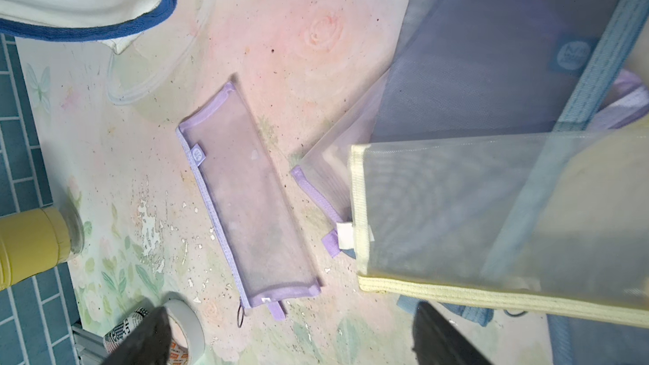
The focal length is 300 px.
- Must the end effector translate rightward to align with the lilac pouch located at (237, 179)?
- No.
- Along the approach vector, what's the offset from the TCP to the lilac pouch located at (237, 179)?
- 23.9 cm.
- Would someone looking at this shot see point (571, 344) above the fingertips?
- No.
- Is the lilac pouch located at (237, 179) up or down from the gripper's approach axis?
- Down.
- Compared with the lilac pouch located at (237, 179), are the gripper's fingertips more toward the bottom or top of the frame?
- Bottom.
